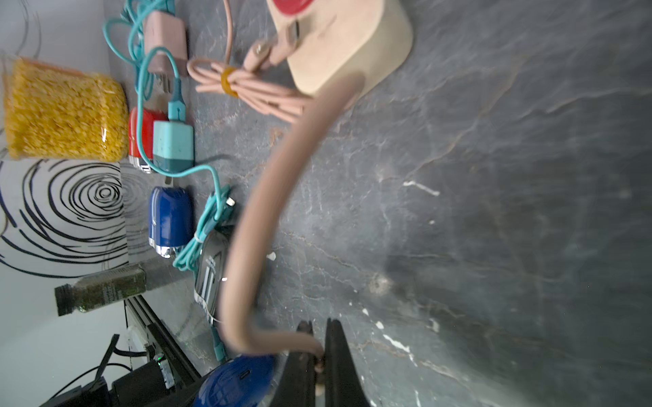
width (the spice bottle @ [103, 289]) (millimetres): 50
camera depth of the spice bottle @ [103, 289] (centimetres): 36
